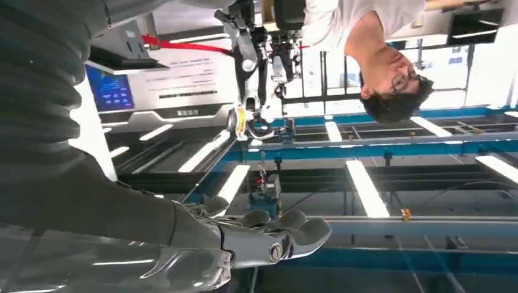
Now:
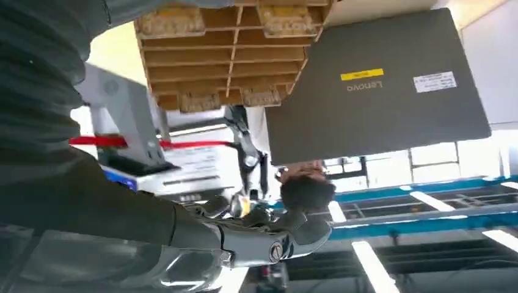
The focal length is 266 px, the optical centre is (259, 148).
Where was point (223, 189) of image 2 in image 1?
[221, 105]
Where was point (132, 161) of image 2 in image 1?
[108, 52]
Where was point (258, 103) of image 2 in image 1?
out of view
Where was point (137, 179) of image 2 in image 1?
[115, 72]
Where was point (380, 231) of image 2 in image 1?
[374, 152]
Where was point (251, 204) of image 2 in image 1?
[247, 114]
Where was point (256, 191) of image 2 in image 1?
[253, 99]
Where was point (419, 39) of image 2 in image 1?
out of view
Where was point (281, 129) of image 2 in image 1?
out of view
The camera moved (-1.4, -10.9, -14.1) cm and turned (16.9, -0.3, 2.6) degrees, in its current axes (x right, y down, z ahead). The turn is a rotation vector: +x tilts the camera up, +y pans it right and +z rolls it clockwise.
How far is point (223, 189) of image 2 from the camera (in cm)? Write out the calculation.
Match in image 1: (221, 105)
Lens distortion: small
With the camera's turn undone = (221, 105) rotated by (-16.9, 0.3, -2.6) degrees = (222, 186)
Disparity in y = 186 - 189 = -3 px, too small to triangulate
Estimated depth ~ 650.1 cm
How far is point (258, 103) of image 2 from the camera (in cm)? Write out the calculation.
Match in image 1: out of view, so can't triangulate
Estimated depth ~ 37.2 cm
